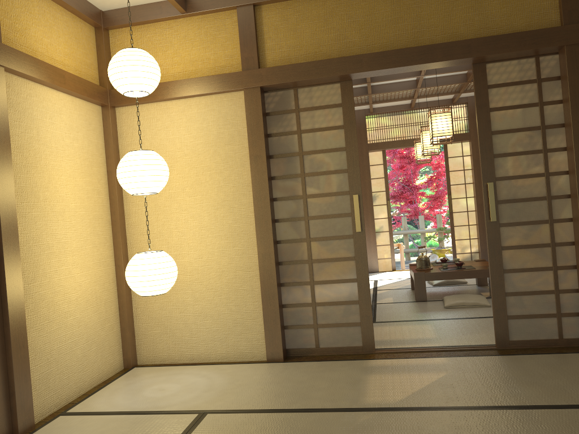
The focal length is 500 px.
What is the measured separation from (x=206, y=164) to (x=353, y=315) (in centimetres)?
174

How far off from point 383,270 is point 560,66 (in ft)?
19.6

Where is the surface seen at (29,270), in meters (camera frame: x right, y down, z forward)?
(-1.67, 0.35, 3.22)

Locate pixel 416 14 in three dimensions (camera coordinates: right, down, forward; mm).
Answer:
(979, -1563, 3868)

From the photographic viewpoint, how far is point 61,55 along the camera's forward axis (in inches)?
148

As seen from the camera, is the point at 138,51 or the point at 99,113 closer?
the point at 138,51

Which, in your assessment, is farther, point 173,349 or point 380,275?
point 380,275

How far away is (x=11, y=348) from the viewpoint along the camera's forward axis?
295 cm

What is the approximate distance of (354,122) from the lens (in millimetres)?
4082

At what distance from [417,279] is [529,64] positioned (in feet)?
9.62

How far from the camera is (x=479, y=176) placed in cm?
880

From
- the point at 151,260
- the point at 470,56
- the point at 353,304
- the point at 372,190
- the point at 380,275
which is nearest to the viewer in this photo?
the point at 151,260

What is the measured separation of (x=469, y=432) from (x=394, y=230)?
13015 mm

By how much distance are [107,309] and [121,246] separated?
534mm

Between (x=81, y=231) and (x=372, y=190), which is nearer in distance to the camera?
(x=81, y=231)

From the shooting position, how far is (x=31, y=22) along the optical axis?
3.45 m

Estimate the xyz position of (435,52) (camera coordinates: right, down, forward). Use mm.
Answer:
(1097, -1238, 3779)

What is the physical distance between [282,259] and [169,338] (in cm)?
118

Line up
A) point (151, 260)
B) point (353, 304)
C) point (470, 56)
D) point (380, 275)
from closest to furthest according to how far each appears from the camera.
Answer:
point (151, 260), point (470, 56), point (353, 304), point (380, 275)

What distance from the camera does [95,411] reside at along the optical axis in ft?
10.7

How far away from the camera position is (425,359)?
3.76m

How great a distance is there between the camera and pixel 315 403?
308cm

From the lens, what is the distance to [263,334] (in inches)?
163
